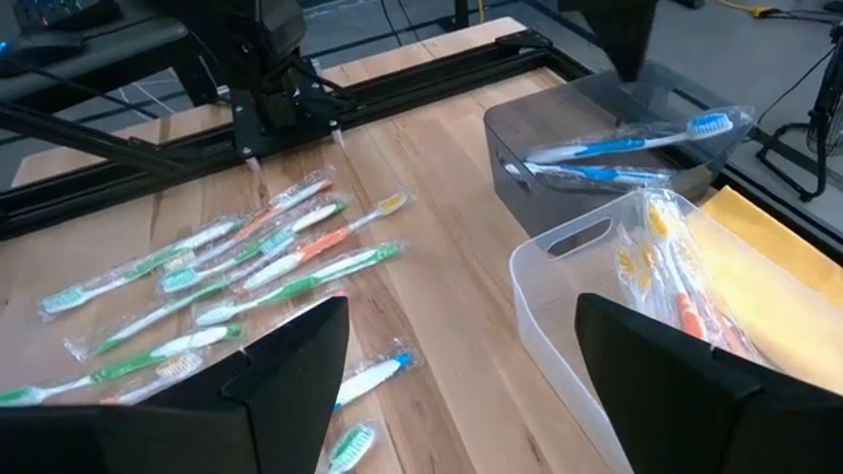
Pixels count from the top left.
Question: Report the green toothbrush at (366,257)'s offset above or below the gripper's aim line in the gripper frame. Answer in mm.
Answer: The gripper should go 100 millimeters down.

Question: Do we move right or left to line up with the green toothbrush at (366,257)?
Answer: Easy: left.

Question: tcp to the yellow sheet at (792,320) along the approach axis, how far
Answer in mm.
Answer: About 169 millimeters along the axis.

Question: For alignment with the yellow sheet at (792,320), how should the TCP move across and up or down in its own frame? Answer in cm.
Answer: Move the gripper 25.2 centimeters right and 10.9 centimeters down.

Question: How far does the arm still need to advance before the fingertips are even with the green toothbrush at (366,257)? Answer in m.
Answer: Close to 0.264 meters.

